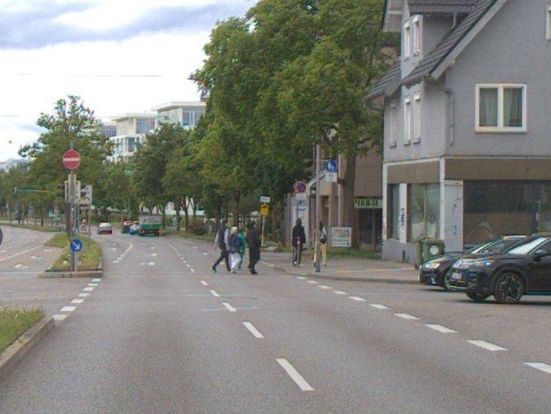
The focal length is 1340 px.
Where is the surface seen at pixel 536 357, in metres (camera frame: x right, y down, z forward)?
(3.21, 1.77, 16.71)

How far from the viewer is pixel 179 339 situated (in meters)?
18.3

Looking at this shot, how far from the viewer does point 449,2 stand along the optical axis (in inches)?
1859

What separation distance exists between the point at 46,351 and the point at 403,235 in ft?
119

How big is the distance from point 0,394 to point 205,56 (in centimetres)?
5285

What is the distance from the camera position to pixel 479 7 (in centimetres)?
4592

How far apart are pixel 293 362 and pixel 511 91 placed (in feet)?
101

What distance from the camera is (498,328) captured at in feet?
70.6

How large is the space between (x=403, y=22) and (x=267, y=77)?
426 inches

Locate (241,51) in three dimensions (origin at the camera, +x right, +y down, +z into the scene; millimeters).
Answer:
(-1573, -6797, 61717)

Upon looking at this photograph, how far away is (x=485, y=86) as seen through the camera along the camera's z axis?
44.4 metres

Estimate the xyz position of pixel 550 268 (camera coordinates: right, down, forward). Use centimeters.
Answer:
(609, 129, 3016)

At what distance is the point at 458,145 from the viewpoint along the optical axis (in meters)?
44.3

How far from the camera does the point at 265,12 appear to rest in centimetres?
6202

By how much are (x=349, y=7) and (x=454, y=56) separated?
56.7 ft

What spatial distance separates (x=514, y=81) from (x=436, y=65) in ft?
9.33

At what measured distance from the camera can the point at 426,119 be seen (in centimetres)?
4724

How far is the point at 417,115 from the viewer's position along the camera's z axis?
49.3 m
